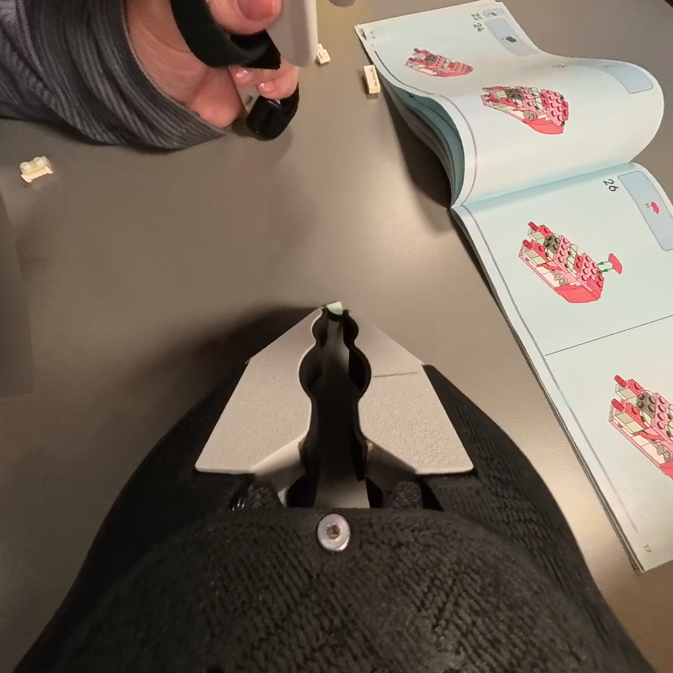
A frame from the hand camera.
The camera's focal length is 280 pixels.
Tell me how far into the scene the spot at pixel x=395, y=312 sits, measured from the camera. [centimeters] Leave out the unit.
15.6
What's the extra depth of the spot at pixel x=116, y=256 beyond the spot at pixel x=402, y=410 in centimeters? Leave out the unit.
8.8
I'd like the distance from the camera to the spot at pixel x=642, y=47. [centimeters] Leave out the unit.
22.1
Tell me how far it is between the spot at pixel x=439, y=434 and the spot at pixel x=395, y=312. [centimeters] Leave out the unit.
9.3
